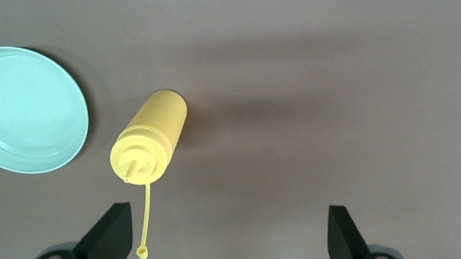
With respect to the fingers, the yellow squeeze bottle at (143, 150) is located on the left.
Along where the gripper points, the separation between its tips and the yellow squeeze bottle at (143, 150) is 7.5 in.
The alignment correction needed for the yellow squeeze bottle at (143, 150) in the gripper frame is 4.2 in left and 1.0 in down.
